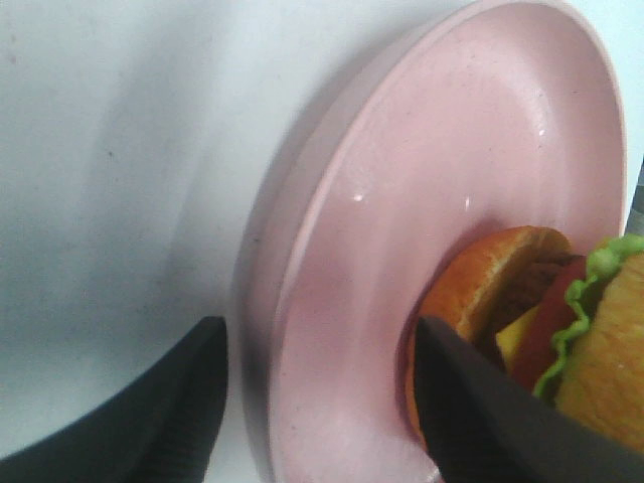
The depth of the burger at (523, 312) is 163 millimeters.
The round pink plate at (453, 141) sits 190 millimeters from the camera.
From the camera's viewpoint, the farther of pixel (206, 397) and pixel (580, 146) is pixel (580, 146).
The camera depth at pixel (165, 244) is 121 millimeters.
The depth of pixel (479, 131) exceeds that of pixel (86, 222) by 92 millimeters.
Along the camera's viewing axis, pixel (566, 171) is 237 millimeters out.
The estimated depth of pixel (422, 70) from the camera is 166 millimeters.
